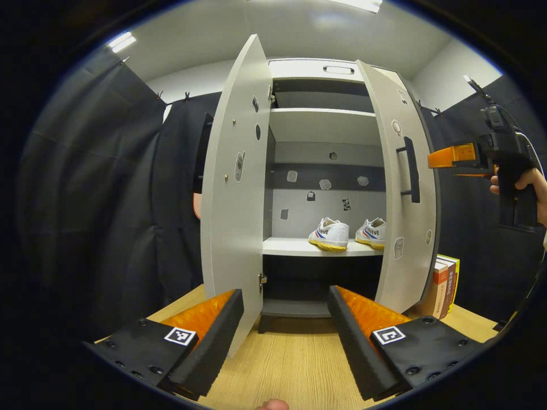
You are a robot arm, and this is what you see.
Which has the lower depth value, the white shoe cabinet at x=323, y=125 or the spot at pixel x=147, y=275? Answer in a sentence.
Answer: From the camera's viewpoint, the closer of the white shoe cabinet at x=323, y=125 and the spot at pixel x=147, y=275 is the white shoe cabinet at x=323, y=125.
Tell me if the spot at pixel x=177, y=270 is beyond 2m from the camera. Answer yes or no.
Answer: No.
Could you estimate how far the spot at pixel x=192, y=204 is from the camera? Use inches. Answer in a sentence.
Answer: In this image, the depth of the spot at pixel x=192, y=204 is roughly 38.1in.
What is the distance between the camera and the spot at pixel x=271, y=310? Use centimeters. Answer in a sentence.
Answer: From the lens, the spot at pixel x=271, y=310 is about 40.7cm away.
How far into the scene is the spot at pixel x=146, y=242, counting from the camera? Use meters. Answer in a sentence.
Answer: Relative to the camera, the spot at pixel x=146, y=242 sits at a depth of 0.799m.
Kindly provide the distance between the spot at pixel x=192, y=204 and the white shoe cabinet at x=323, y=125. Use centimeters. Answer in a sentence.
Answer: The actual distance between the spot at pixel x=192, y=204 and the white shoe cabinet at x=323, y=125 is close to 81.2cm.
